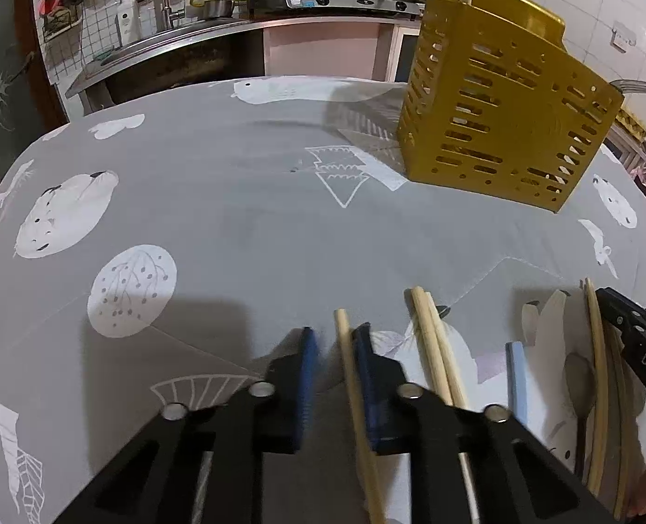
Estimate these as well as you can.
<question>Which sits in front relative to the camera, the spot at (116, 313) or the yellow slotted utensil holder seen at (502, 124)? Reply in plain English.</question>
<answer>Closer: the spot at (116, 313)</answer>
<question>Is the spot at (380, 146) set back farther from the camera than the spot at (269, 460)? Return a boolean.</question>
<answer>true</answer>
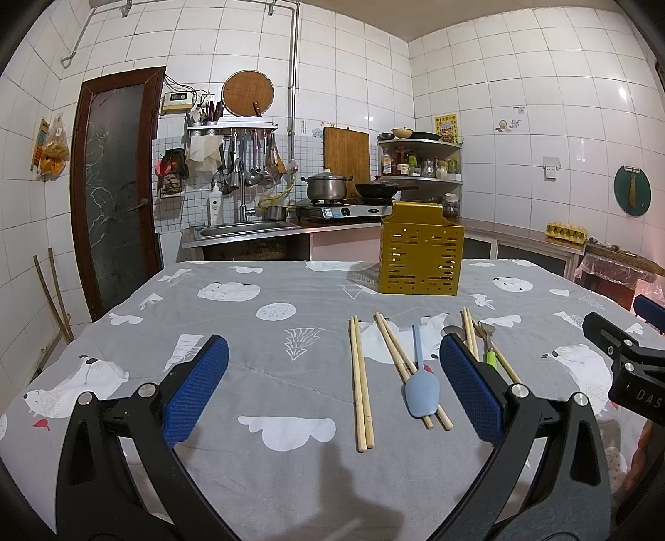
<question>Which sits in front relative to the camera, the pale blue spoon seen at (421, 385) or the table seen at (258, 366)? Reply in plain English.</question>
<answer>Closer: the pale blue spoon</answer>
<question>Is the yellow slotted utensil holder seen at (420, 254) set back farther from the camera than the green-handled fork seen at (489, 350)? Return a boolean.</question>
<answer>true</answer>
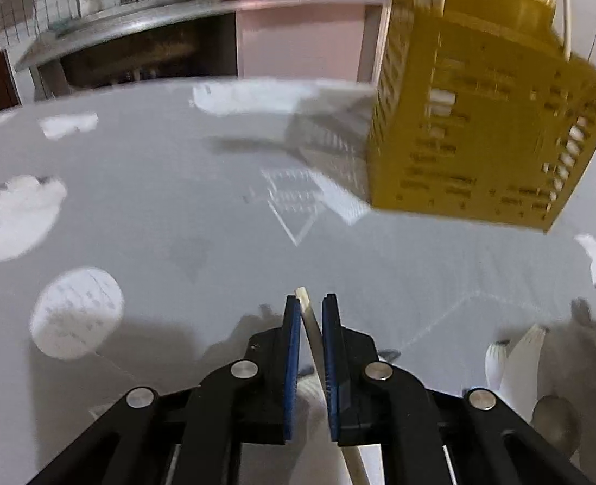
<question>Which sits in front relative to the camera, the spot at (276, 23) or the metal spoon seen at (555, 421)? Reply in plain English.</question>
<answer>Closer: the metal spoon seen at (555, 421)</answer>
<question>Is the spot at (38, 227) set back farther from the camera than the yellow slotted utensil holder seen at (484, 117)? Return a boolean.</question>
<answer>true</answer>
